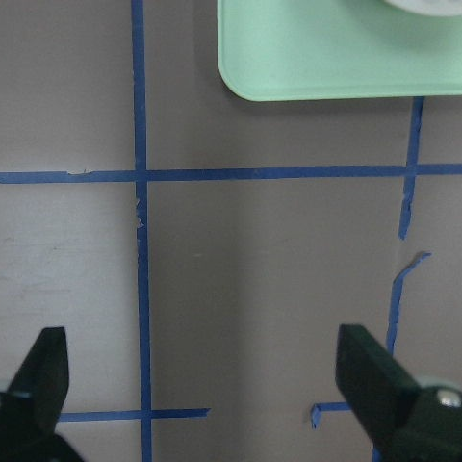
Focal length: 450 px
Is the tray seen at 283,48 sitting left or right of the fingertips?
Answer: right
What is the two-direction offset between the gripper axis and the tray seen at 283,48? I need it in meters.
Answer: 0.078 to the right / 0.141 up
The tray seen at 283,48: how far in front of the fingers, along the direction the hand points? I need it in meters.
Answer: 0.250
